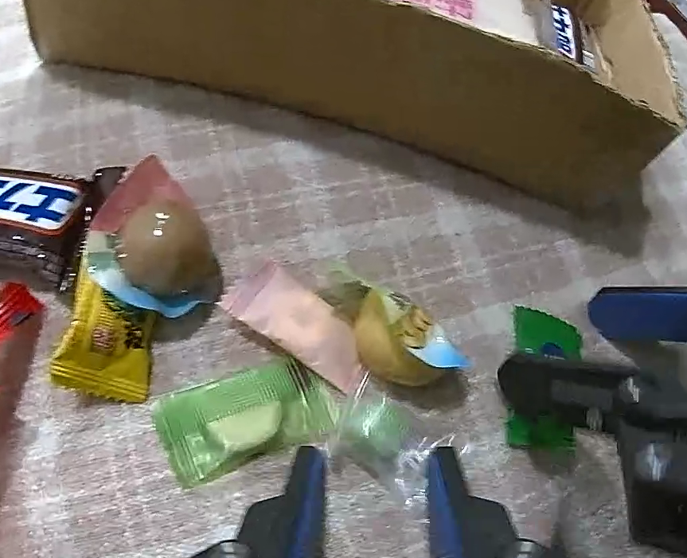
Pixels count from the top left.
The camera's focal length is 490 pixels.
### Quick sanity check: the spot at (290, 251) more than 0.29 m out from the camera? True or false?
false

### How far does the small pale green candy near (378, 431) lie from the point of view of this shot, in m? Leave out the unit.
0.129

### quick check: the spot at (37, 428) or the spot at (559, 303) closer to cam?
spot at (37, 428)

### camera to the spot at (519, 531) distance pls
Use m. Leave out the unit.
0.122

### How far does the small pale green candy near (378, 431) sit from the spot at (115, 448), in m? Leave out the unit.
0.072

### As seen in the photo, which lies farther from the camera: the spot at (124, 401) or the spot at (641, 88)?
spot at (641, 88)

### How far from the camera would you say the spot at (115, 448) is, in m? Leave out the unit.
0.112

